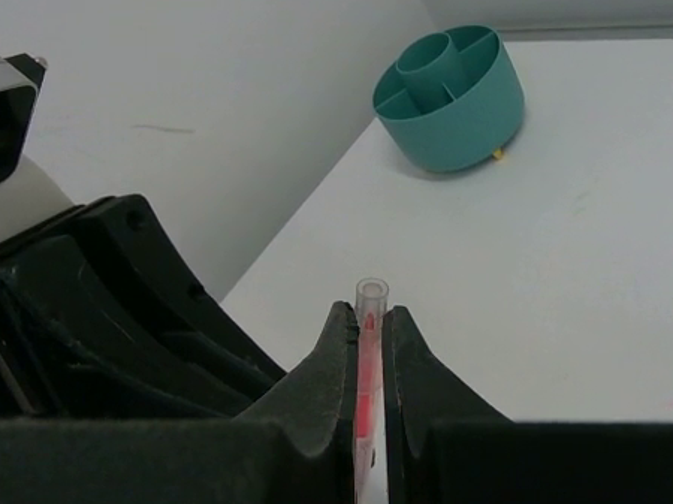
Q: Which lies at a shorter distance from the camera: the point at (379, 486) or the point at (488, 75)?
1: the point at (488, 75)
2: the point at (379, 486)
A: 2
Q: what is distance of the point at (524, 29) to the camera
1: 0.186 meters
2: 0.797 meters
3: 0.090 meters
4: 0.385 meters
A: 2
Q: Compared with the point at (447, 323), is the point at (202, 252) closer to the camera?
1: No
2: Yes
A: 1
